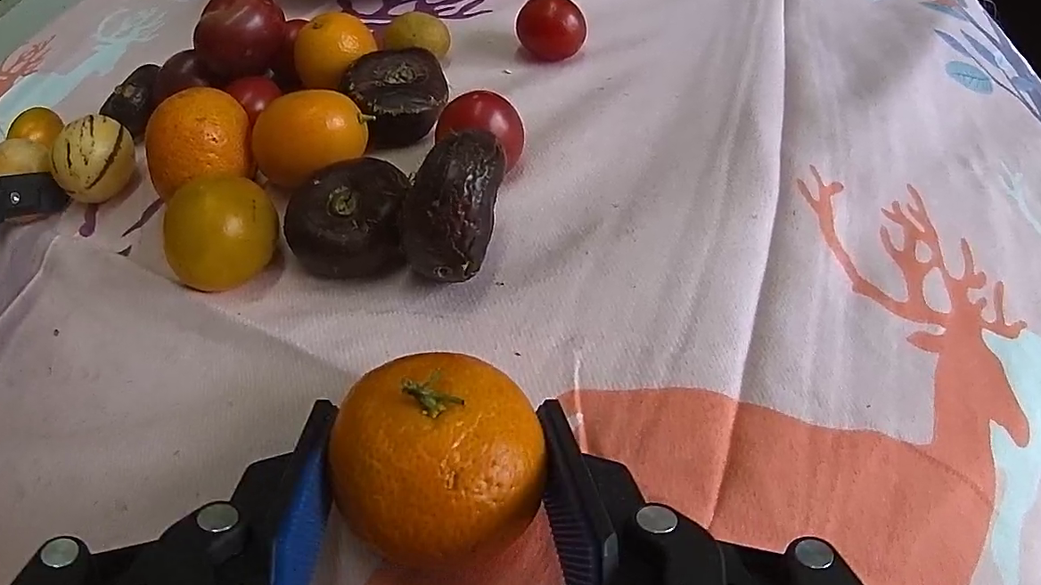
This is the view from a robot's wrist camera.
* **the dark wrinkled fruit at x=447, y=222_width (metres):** 0.02
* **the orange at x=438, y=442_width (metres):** 0.04
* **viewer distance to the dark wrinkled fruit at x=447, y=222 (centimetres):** 13
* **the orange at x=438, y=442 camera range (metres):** 0.09
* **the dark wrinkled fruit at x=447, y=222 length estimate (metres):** 0.04
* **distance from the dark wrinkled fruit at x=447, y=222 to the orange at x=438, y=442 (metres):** 0.06
